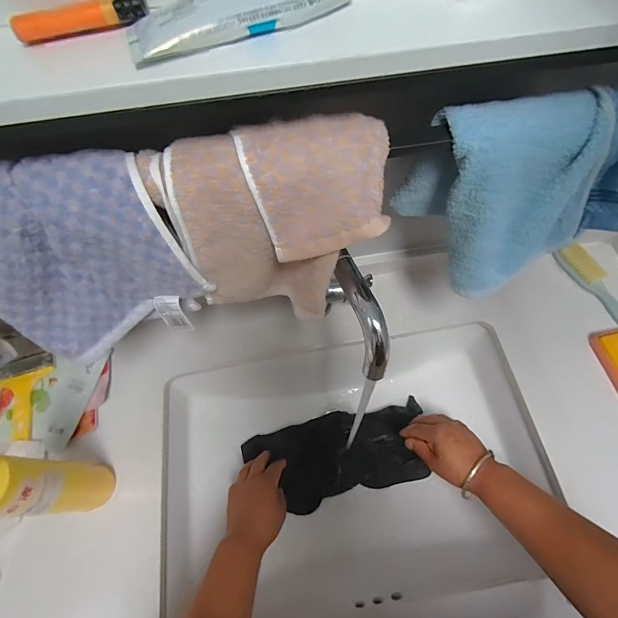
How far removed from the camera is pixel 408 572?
52.4 cm

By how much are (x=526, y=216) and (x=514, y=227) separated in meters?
0.014

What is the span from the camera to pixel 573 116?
285 millimetres

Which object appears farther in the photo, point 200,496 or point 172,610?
point 200,496

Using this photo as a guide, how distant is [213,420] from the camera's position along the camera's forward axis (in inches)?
24.21

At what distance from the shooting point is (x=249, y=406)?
64.6cm

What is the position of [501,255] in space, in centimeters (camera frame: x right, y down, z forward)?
(19.6, -5.5, 37.2)

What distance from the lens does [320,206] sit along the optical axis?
288 millimetres

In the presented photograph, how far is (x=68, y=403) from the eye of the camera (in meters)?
0.531

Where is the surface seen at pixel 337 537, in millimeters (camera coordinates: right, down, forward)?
(44, 353, 557)

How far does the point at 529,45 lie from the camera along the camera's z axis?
241mm

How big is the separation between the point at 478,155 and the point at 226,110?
0.198 metres

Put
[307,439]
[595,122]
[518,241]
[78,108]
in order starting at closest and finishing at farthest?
[78,108] → [595,122] → [518,241] → [307,439]

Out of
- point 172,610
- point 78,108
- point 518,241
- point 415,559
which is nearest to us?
point 78,108

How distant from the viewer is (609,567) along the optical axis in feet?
1.047

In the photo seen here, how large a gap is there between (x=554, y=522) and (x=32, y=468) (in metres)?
0.516

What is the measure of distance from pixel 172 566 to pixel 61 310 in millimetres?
394

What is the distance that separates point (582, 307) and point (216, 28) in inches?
24.77

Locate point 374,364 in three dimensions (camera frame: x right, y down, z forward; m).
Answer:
(0.061, 0.052, 0.344)

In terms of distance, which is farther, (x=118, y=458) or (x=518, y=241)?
(x=118, y=458)

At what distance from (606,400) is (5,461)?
2.382 feet

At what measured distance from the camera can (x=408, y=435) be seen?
1.784 ft

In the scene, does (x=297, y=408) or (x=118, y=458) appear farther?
(x=297, y=408)
